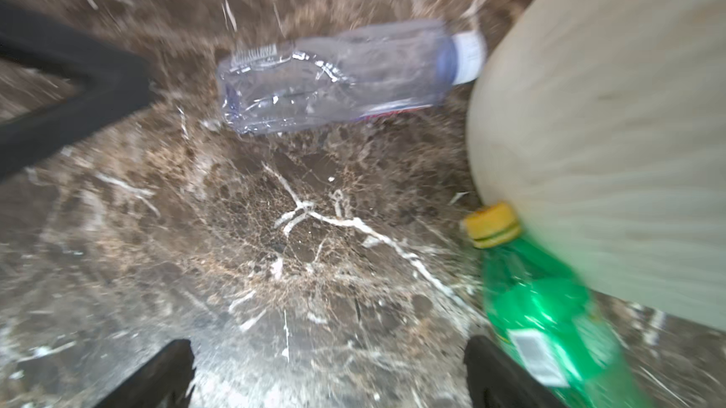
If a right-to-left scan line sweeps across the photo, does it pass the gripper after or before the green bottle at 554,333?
after
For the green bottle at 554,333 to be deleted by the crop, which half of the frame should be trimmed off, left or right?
right
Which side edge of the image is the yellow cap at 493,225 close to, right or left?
right
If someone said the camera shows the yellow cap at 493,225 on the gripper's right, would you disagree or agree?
agree
